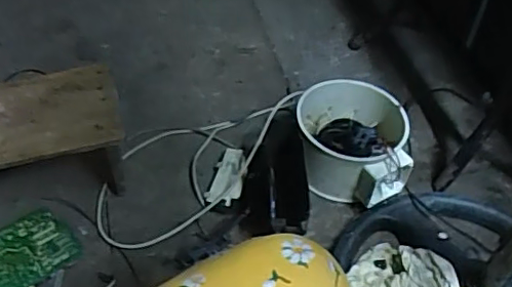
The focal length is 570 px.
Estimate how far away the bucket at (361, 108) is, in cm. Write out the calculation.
Endpoints: (349, 78), (349, 203)
True span ≈ 23.0 cm
Span in the image = 203 − 78 = 125 px
Distance from the camera = focal length × true span / span in the image = 570 × 23.0 / 125 = 104.9 cm
